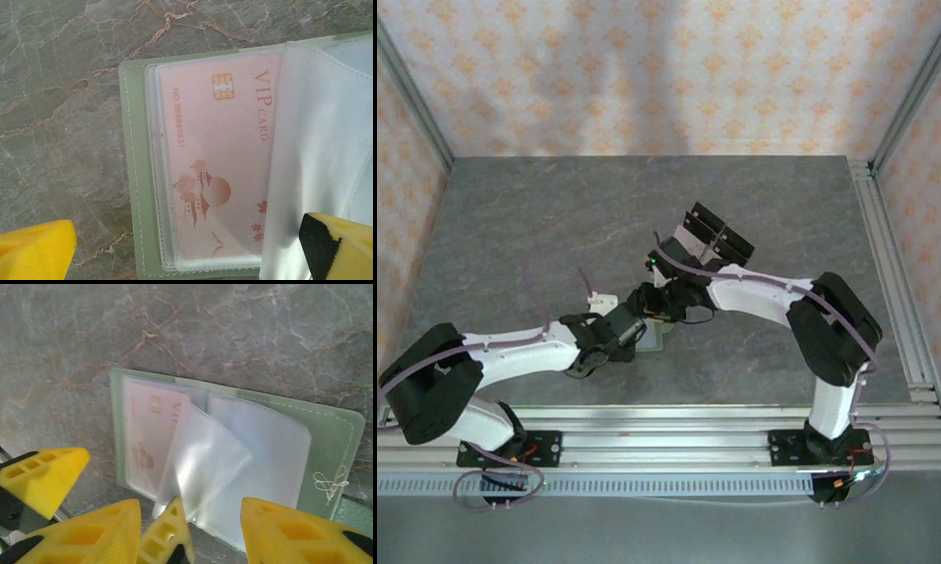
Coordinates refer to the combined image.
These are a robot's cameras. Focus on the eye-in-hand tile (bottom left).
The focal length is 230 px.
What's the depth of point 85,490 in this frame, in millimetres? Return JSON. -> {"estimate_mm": 268}
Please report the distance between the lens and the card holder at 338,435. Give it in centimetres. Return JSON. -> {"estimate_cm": 10.2}
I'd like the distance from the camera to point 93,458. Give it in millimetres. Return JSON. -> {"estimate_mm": 239}
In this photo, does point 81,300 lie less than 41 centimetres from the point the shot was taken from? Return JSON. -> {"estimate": true}
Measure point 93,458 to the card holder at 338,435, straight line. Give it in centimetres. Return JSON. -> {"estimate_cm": 21.9}
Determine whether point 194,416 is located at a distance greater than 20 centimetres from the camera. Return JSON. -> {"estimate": false}
